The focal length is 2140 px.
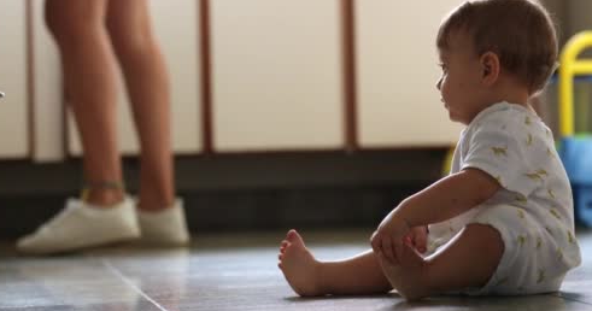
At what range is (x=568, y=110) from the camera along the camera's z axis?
5.75 metres

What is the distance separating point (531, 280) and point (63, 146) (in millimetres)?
3456

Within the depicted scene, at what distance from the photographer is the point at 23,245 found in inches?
168

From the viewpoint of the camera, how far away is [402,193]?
21.2 ft

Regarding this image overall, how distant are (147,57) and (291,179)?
180cm

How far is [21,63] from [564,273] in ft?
11.1

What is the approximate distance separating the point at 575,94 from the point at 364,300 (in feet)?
12.6

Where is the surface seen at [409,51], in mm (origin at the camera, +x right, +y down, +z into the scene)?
(319, -294, 6017)

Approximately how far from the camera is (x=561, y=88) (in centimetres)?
581

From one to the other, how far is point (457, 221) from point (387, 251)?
0.78ft

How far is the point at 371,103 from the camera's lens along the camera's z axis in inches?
236

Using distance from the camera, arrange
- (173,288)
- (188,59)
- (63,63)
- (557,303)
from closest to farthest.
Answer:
(557,303), (173,288), (63,63), (188,59)

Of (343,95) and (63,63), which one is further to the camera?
(343,95)

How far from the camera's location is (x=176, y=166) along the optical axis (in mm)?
6230

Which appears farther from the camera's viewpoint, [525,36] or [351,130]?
[351,130]

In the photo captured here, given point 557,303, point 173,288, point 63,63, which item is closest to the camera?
point 557,303

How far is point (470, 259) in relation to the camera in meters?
2.36

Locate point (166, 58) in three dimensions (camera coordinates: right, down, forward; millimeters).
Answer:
(-351, -264, 5812)

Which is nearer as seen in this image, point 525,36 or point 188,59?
point 525,36

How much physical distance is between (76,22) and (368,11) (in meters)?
1.78

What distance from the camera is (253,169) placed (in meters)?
6.34

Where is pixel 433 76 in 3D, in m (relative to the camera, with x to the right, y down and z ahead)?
(0.39, -0.22, 6.02)

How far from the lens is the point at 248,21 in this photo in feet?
19.3
